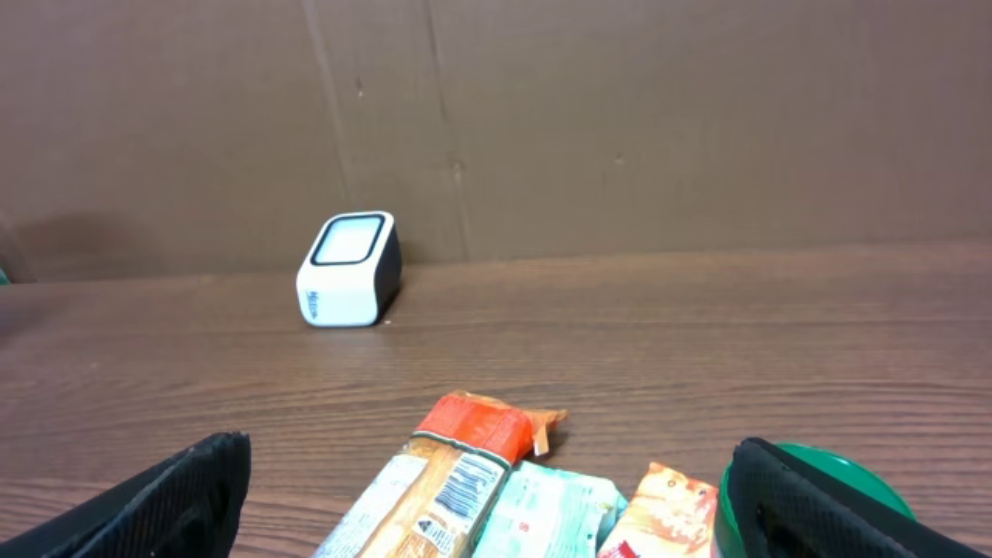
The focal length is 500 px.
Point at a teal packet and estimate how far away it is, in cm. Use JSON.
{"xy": [560, 509], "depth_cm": 27.2}
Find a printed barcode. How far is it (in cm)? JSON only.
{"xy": [476, 473], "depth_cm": 29.0}
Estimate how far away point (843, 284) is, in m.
0.485
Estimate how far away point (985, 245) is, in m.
0.516
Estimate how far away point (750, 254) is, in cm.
57.0
